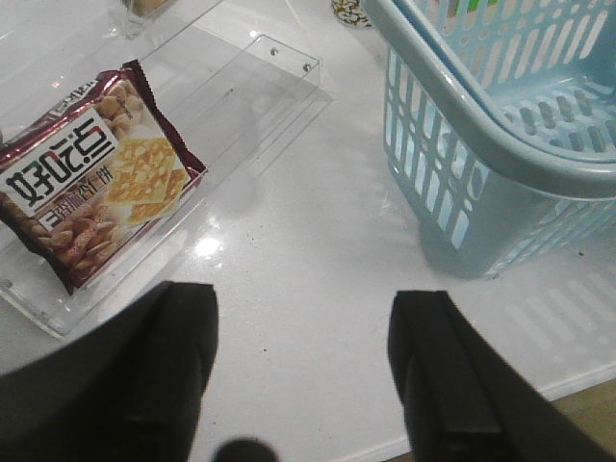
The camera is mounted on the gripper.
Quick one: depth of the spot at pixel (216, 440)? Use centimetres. I'd estimate 33.0 cm.
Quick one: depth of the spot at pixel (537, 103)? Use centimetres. I'd estimate 48.6 cm.
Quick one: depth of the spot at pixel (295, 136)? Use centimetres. I'd estimate 48.1 cm.
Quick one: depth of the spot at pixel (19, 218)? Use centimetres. I'd estimate 32.0 cm.
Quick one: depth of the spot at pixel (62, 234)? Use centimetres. I'd estimate 34.2 cm.
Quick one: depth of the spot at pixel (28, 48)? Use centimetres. I'd estimate 55.6 cm.
